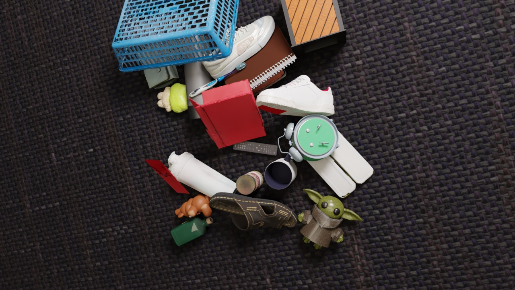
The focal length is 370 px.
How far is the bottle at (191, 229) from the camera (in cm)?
115.9
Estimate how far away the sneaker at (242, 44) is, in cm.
105.0
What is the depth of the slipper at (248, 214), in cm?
105.4
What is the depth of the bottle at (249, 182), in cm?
108.2
